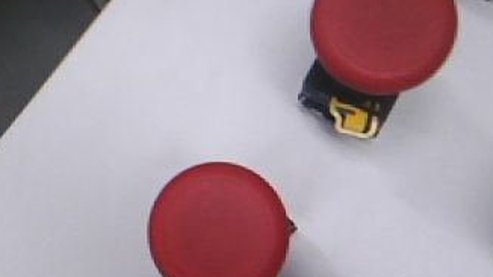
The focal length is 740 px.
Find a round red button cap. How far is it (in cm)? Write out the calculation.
Pixel: (384, 12)
Edges: (312, 22), (455, 22)
Apparent size = 455 − 312 = 143 px
Real size ≈ 3.7 cm
Depth = focal length × real size ÷ apparent size = 740 × 3.7 ÷ 143 = 19.1 cm
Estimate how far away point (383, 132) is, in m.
0.268
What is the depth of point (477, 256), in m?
0.260
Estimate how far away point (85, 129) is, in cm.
28.2
